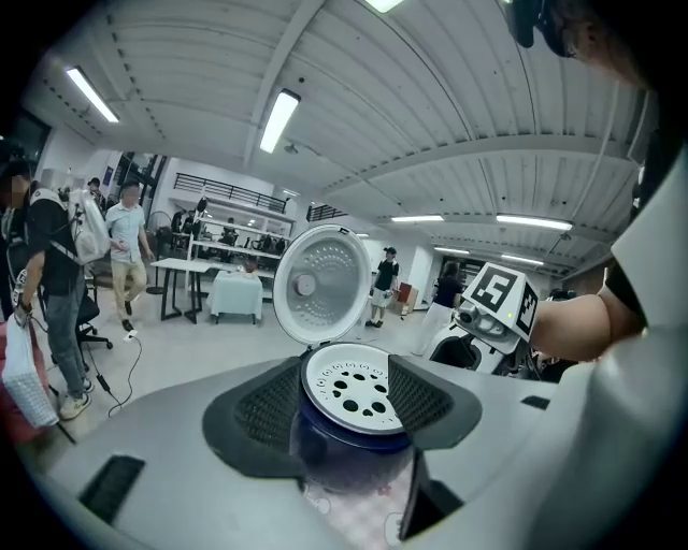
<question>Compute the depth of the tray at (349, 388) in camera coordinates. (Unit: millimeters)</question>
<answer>279 mm, roughly.</answer>
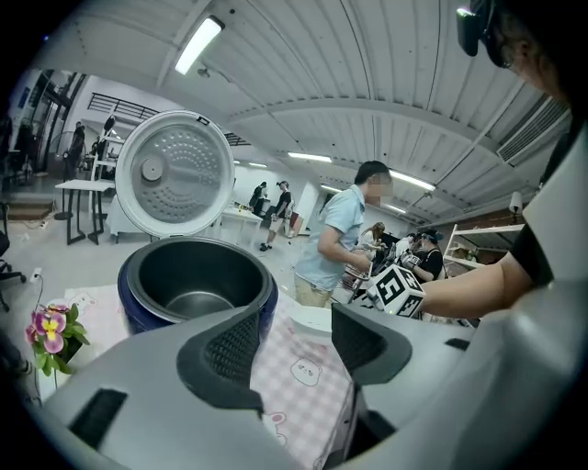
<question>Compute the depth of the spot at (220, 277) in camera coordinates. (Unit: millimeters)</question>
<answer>319 mm, roughly.</answer>
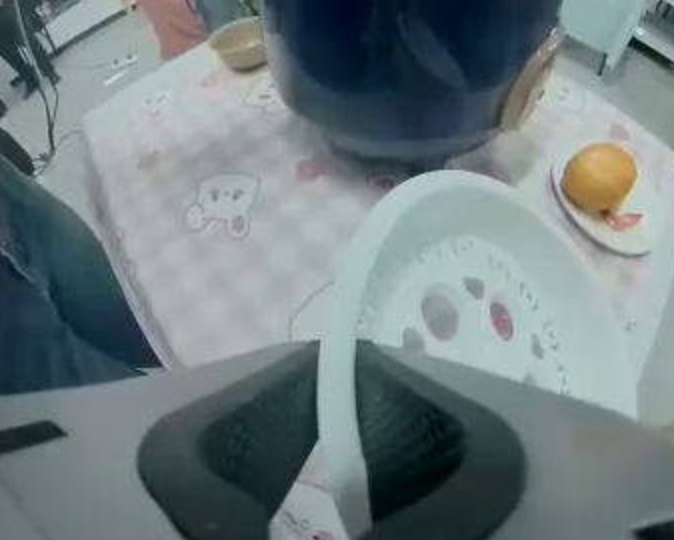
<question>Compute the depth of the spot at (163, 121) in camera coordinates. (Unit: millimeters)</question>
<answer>385 mm, roughly.</answer>
